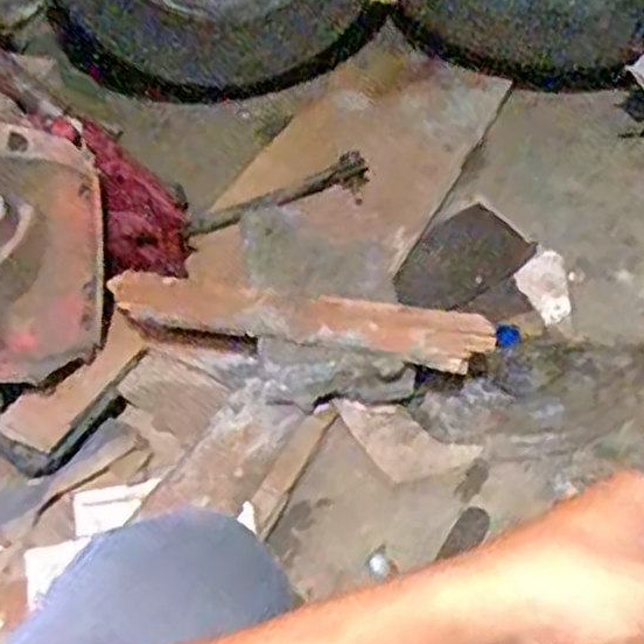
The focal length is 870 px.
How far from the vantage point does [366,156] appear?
1195 mm

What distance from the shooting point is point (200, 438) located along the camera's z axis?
943 mm

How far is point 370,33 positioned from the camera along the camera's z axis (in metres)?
1.42

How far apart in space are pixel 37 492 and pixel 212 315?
25.6 cm

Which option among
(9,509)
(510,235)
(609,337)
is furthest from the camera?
(510,235)

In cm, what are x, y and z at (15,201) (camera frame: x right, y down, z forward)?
(-32.7, -12.9, 93.0)

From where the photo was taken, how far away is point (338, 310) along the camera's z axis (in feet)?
3.05

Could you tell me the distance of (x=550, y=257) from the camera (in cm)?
111.9

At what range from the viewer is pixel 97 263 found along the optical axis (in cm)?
97.2

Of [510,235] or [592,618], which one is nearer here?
[592,618]

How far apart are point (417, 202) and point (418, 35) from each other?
404 millimetres

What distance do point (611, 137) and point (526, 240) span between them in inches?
9.92

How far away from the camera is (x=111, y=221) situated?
979mm

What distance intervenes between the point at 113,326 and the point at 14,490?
0.20 m

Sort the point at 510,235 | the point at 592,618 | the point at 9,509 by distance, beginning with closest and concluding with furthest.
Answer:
the point at 592,618
the point at 9,509
the point at 510,235

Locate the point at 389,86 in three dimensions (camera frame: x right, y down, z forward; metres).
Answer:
(0.105, -0.369, 1.337)

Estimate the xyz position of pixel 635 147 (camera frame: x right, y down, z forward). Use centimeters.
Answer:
(45.5, -25.3, 122.9)

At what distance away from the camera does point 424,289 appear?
1.04m

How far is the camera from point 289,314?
93.8 cm

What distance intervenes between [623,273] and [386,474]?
0.41 m

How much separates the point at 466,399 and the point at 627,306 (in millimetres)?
257

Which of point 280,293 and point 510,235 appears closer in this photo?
point 280,293

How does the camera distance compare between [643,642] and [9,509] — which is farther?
[9,509]
